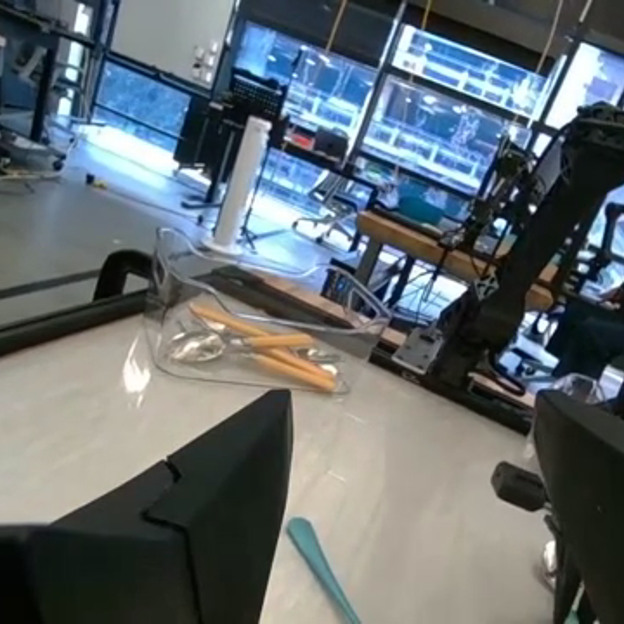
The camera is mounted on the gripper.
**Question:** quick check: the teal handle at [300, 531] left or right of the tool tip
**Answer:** For the teal handle at [300, 531], it's left.

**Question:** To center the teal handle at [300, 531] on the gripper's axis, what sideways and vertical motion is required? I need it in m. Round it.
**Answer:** The gripper should go 0.06 meters to the left and 0.24 meters down.

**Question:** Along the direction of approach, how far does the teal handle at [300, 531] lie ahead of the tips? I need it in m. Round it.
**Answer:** 0.24 meters ahead.

